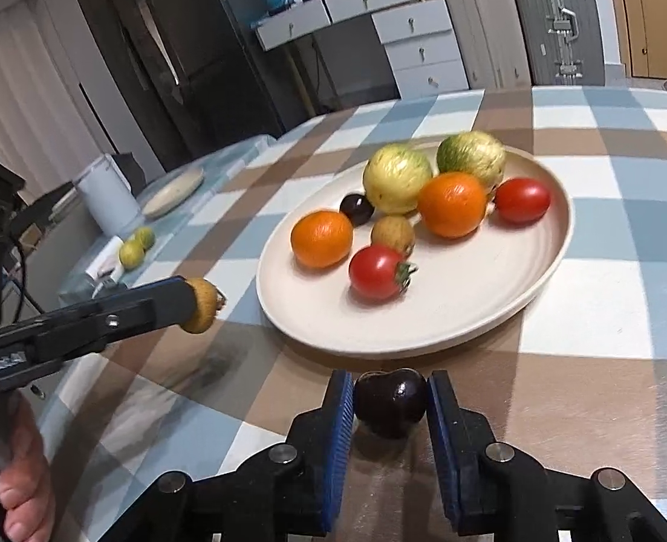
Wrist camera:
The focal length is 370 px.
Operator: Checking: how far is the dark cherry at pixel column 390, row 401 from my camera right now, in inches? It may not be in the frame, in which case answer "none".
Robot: Approximately 4.8 in
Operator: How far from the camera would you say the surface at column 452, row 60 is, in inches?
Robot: Approximately 61.6 in
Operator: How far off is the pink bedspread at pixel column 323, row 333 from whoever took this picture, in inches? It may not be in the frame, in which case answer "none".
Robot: none
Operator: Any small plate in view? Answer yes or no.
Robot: Yes
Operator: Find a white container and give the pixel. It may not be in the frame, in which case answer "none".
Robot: column 106, row 196
